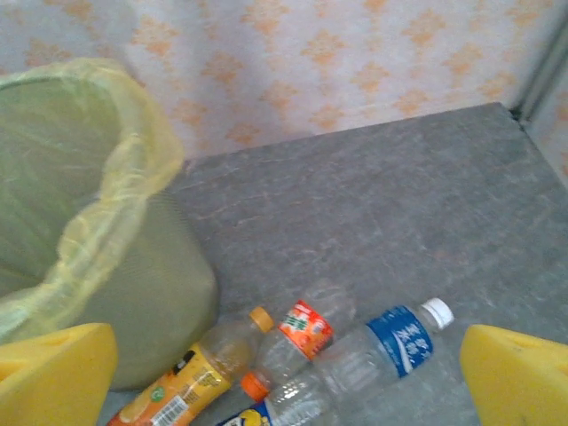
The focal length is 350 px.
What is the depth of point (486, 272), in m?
0.44
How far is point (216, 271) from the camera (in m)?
0.49
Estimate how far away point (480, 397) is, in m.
0.09
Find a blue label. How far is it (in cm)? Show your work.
Position in the image: (405, 339)
Endpoints: (386, 349), (423, 326)
Span in pixels = √((423 - 386)² + (349 - 326)²) = 44 px
Physical span ≈ 4.5 cm
Depth = focal length · physical span / span in pixels = 350 · 4.5 / 44 = 35.8 cm
